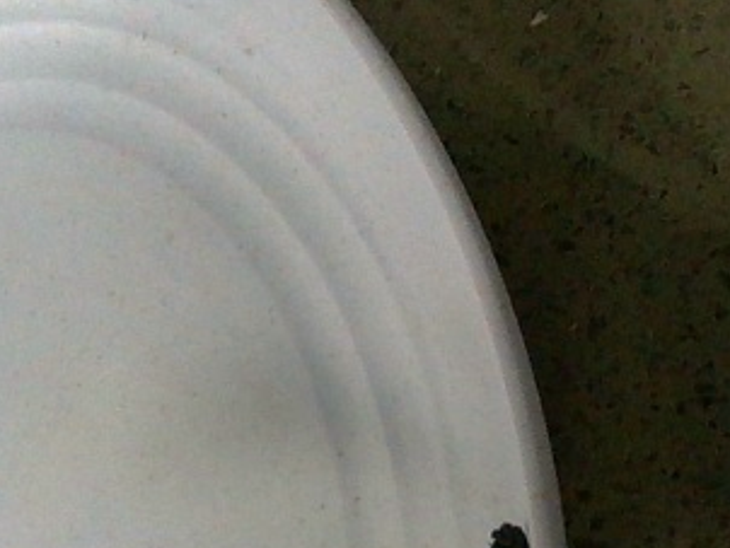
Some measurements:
Estimate the camera's range to pixel x=704, y=30.
(A) 14.8 centimeters
(B) 6.2 centimeters
(C) 4.0 centimeters
(D) 9.6 centimeters
=> (A) 14.8 centimeters
What's the camera depth reading for pixel x=20, y=411?
(A) 15.0 centimeters
(B) 21.4 centimeters
=> (A) 15.0 centimeters
Work out how far pixel x=532, y=329 is from the camera's viewpoint.
(A) 15.6 centimeters
(B) 26.8 centimeters
(C) 9.0 centimeters
=> (A) 15.6 centimeters
I need to know: is pixel x=25, y=105 over 10 centimeters from the camera?
(A) Yes
(B) No
=> (A) Yes
how far between pixel x=532, y=329 and pixel x=20, y=411
(A) 8.1 centimeters
(B) 4.9 centimeters
=> (A) 8.1 centimeters
Work out how far pixel x=704, y=30 is from pixel x=284, y=225.
(A) 3.4 centimeters
(B) 10.4 centimeters
(C) 5.0 centimeters
(D) 7.2 centimeters
=> (D) 7.2 centimeters
Please report the distance between the lens and pixel x=264, y=237.
(A) 52.4 centimeters
(B) 21.3 centimeters
(C) 13.6 centimeters
(D) 33.4 centimeters
=> (C) 13.6 centimeters
